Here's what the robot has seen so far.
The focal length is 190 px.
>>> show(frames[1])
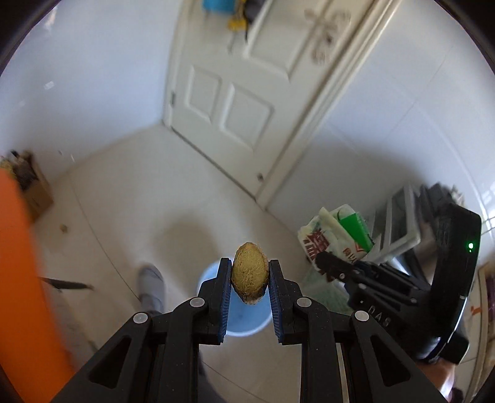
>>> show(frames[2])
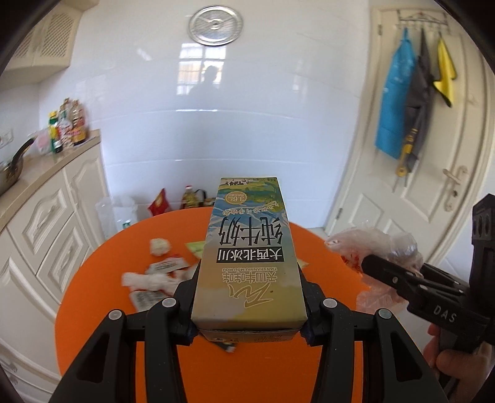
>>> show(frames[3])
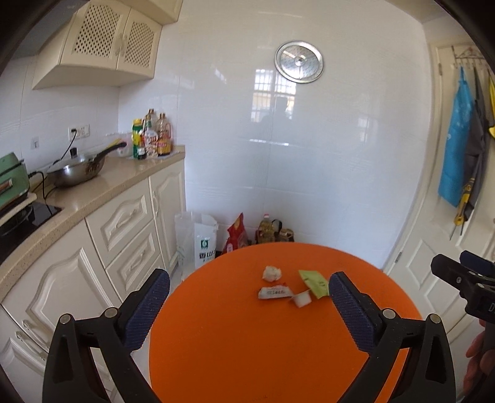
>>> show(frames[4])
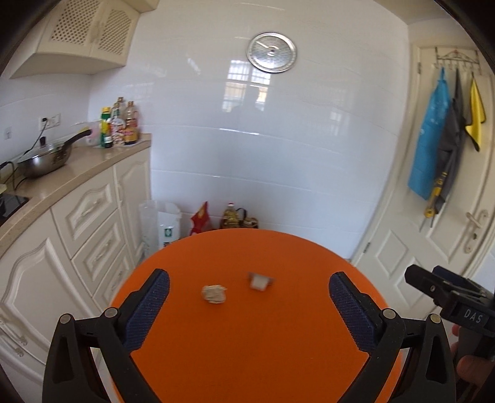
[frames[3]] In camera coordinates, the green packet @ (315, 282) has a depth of 0.447 meters.
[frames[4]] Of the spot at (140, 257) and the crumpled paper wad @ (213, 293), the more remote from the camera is the spot at (140, 257).
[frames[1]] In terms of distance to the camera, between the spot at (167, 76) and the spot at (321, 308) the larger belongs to the spot at (167, 76).
